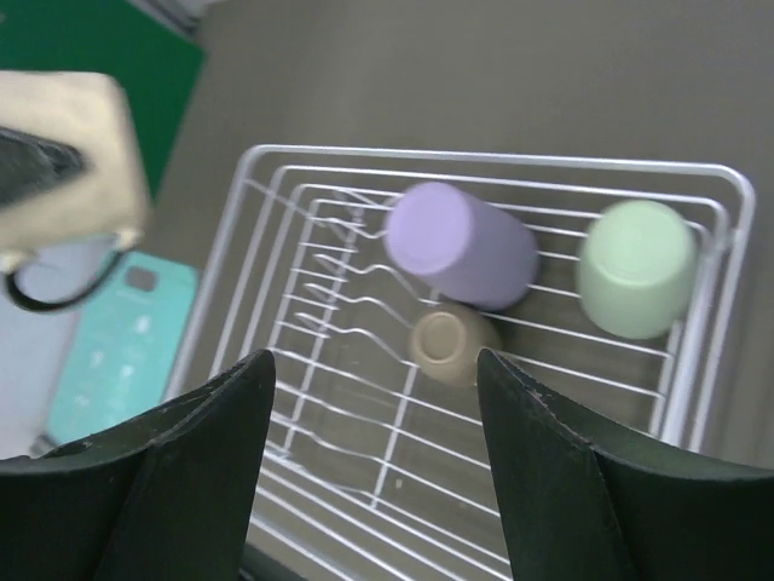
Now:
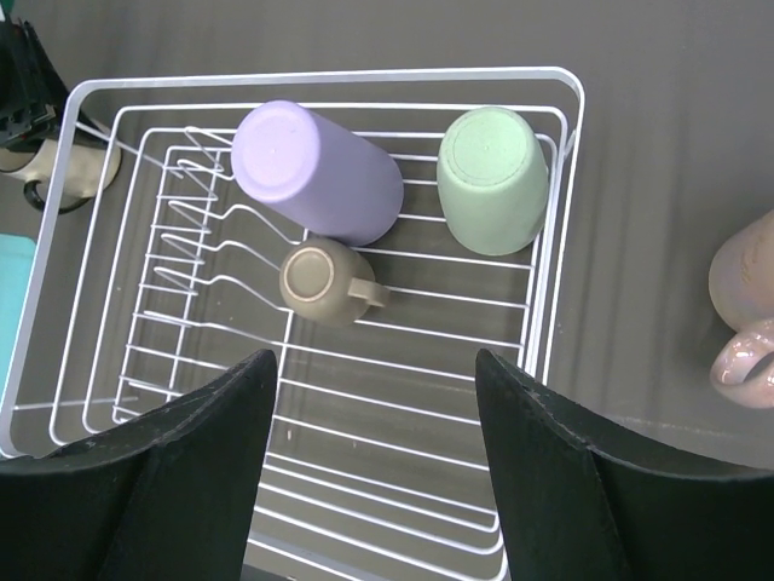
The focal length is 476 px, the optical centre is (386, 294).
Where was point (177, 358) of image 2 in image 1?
[302, 396]
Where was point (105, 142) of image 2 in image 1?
[264, 194]
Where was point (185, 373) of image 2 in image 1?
[308, 410]
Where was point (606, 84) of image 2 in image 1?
[769, 170]
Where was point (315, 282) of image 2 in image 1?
[445, 346]
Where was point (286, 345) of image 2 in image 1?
[406, 398]
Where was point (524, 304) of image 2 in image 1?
[657, 392]
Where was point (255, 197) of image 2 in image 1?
[402, 266]
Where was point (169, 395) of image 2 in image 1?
[293, 426]
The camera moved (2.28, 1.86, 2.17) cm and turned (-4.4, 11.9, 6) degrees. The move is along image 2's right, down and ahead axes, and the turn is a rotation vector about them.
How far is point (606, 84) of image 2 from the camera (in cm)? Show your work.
Match in image 1: (769, 170)
Lens distortion: small
Without the rotation = (769, 170) rotated by (4.4, -11.9, -6) degrees = (620, 118)
Shift in y = 118 - 84 = 34 px
Pixels from centre = 118 - 294 = -176 px
Depth = (focal length × move down - pixels from centre × move ahead) / shift = (476 × 1.86 - (-176) × 2.17) / 34 = (885.36 - (-381.92)) / 34 = 1267.28 / 34 = 37.3 cm
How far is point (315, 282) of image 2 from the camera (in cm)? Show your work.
Match in image 1: (445, 346)
Lens distortion: small
Without the rotation = (445, 346) rotated by (4.4, -11.9, -6) degrees = (349, 308)
Shift in x = 349 - 315 = 34 px
Pixels from centre = 349 - 386 = -37 px
Depth = (focal length × move right - pixels from centre × move ahead) / shift = (476 × 2.28 - (-37) × 2.17) / 34 = (1085.28 - (-80.29)) / 34 = 1165.57 / 34 = 34.3 cm
